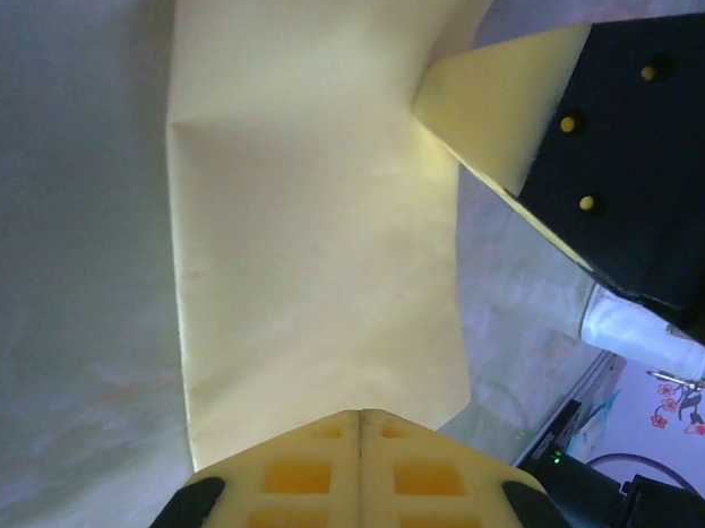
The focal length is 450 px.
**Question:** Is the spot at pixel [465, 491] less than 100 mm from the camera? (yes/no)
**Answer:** yes

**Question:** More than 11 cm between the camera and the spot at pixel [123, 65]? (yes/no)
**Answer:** no

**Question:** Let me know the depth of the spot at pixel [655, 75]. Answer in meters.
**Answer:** about 0.088 m

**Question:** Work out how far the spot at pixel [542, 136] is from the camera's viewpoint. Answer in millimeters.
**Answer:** about 92 mm

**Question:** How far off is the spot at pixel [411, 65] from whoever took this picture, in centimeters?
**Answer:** about 11.3 cm

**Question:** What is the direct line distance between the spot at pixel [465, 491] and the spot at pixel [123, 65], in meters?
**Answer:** about 0.080 m

